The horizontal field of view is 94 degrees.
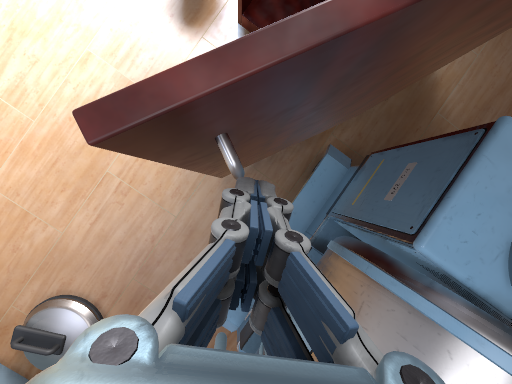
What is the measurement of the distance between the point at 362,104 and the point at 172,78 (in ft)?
1.689

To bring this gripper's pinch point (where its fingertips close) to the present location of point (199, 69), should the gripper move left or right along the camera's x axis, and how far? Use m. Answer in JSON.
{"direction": "left", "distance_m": 0.021}

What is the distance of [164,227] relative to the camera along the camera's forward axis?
2.934 feet

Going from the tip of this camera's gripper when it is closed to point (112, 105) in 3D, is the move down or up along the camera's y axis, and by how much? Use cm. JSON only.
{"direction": "up", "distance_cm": 5.9}

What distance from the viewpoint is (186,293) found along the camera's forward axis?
59 millimetres

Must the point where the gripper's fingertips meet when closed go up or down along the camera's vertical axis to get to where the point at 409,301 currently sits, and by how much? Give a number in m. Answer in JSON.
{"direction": "down", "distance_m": 0.125}

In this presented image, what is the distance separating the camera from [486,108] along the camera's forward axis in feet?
3.149

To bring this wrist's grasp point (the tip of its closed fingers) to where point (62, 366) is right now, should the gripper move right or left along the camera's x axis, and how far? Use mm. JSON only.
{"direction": "left", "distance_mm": 26}

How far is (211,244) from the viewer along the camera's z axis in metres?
0.087

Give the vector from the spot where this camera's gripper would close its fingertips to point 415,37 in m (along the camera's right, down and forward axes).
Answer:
(0.124, -0.135, 0.031)

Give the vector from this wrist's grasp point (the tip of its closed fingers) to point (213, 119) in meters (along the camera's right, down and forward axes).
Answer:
(-0.022, -0.066, 0.005)

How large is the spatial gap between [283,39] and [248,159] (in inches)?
18.80

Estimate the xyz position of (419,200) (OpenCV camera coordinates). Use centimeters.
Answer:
(25.6, 1.3, 37.4)

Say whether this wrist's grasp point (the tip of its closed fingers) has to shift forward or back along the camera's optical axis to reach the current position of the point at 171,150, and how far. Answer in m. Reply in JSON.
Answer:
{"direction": "forward", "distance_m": 0.032}

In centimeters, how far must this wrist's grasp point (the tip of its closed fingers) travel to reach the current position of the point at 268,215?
3.9

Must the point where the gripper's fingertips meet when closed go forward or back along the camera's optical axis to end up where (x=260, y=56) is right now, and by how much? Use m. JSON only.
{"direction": "back", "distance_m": 0.036}

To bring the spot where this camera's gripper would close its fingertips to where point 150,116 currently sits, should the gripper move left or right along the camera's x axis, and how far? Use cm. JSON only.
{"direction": "left", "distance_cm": 4.4}

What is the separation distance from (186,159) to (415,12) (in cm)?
20.1

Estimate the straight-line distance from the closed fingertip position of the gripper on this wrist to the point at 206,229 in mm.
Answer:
789

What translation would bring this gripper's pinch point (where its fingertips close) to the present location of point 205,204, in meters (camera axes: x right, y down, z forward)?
(-0.186, 0.027, 0.754)
